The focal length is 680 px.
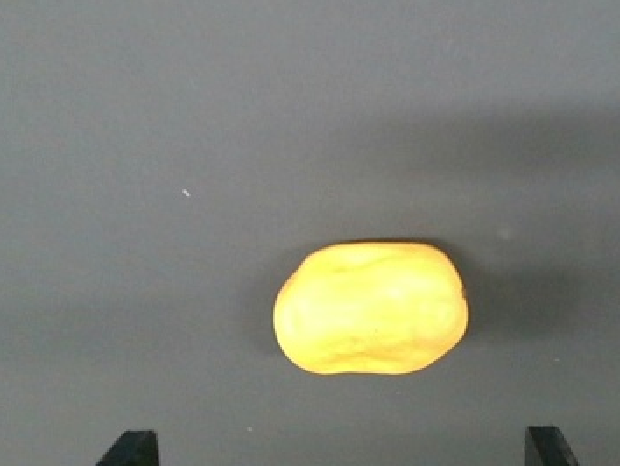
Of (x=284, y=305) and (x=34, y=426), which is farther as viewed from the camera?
(x=34, y=426)

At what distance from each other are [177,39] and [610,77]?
0.200 m

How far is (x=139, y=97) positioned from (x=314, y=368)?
153 mm

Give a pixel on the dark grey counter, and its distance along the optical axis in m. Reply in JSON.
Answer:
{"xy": [382, 4], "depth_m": 0.300}

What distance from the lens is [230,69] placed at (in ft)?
1.051

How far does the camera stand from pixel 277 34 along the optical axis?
1.022 ft

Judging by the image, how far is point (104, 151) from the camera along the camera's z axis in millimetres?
343

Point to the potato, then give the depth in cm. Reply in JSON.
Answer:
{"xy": [370, 307], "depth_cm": 30.1}

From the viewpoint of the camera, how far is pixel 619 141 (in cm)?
31.0

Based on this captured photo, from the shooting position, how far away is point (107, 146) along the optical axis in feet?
1.123

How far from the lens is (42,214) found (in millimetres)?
360

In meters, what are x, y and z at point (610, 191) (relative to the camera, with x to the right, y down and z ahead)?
(0.148, -0.020, 0.320)

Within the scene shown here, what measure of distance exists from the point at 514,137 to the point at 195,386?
0.726 ft

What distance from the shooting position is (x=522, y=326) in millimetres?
354

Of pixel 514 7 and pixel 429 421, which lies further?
pixel 429 421

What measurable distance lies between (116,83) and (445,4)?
0.516 feet

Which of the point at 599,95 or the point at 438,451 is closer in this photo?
the point at 599,95

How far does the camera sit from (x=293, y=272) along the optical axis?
0.358 metres

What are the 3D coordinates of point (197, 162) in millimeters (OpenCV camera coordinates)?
(-54, -35, 340)
